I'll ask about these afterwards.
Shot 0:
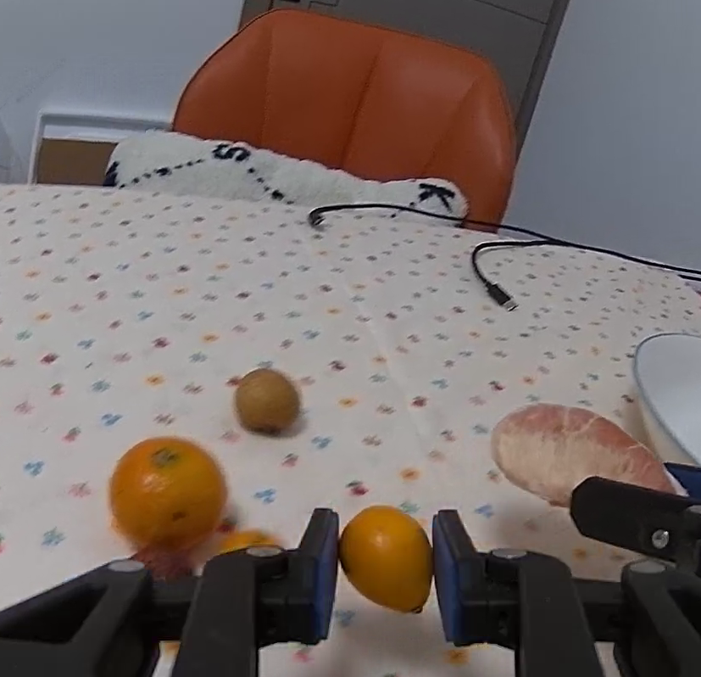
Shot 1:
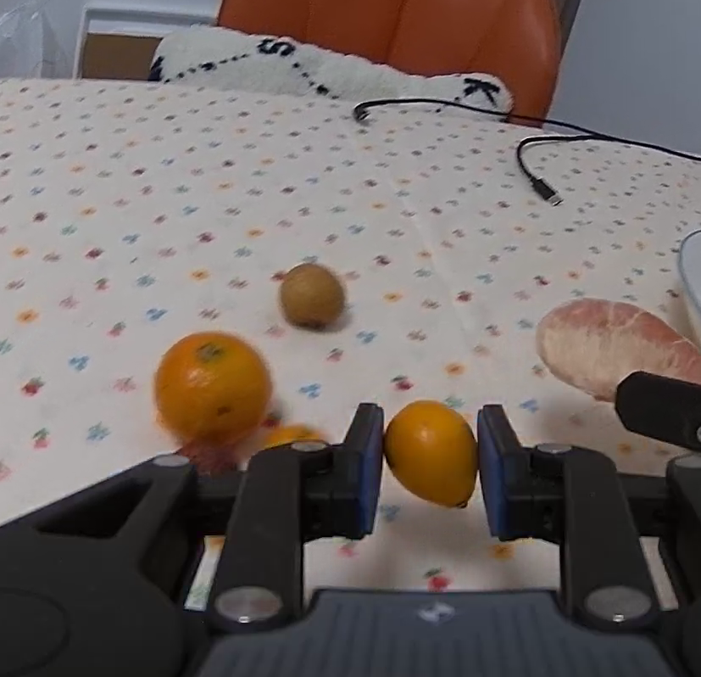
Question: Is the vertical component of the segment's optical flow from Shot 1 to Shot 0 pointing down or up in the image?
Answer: down

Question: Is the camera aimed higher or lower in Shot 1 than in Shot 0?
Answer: lower

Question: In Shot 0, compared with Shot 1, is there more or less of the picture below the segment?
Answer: less

